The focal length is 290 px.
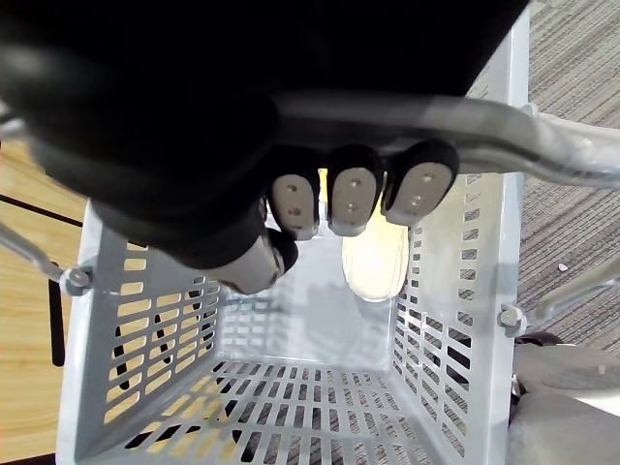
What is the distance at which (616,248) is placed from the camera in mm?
618

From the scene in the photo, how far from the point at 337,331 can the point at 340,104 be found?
1.065ft

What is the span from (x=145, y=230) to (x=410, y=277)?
10.75 inches

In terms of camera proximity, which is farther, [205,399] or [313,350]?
[313,350]

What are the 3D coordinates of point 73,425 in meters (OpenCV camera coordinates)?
(-0.134, 0.107, 0.170)

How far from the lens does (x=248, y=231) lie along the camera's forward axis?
0.07 meters

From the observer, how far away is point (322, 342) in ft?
1.16

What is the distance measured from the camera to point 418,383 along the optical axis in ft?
0.85

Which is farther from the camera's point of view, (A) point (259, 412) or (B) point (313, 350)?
(B) point (313, 350)

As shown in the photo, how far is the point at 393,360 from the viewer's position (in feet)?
1.11

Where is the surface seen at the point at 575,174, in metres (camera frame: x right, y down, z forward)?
(0.067, -0.017, 0.071)

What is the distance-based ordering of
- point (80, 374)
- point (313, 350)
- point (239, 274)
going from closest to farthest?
1. point (239, 274)
2. point (80, 374)
3. point (313, 350)

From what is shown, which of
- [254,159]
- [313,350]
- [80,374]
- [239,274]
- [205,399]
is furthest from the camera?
[313,350]

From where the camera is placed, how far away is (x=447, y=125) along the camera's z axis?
63 mm

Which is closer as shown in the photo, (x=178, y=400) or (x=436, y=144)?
(x=436, y=144)

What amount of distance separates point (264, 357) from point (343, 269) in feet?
0.47

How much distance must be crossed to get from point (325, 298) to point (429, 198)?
0.29 m

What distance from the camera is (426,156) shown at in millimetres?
68

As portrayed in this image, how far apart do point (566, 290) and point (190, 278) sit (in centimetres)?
27.7

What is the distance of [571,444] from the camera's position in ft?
0.45

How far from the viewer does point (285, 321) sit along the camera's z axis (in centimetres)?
36.0

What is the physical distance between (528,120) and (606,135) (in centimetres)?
2.3

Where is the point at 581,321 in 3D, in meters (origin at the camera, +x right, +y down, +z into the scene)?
(0.590, 0.163, 0.611)
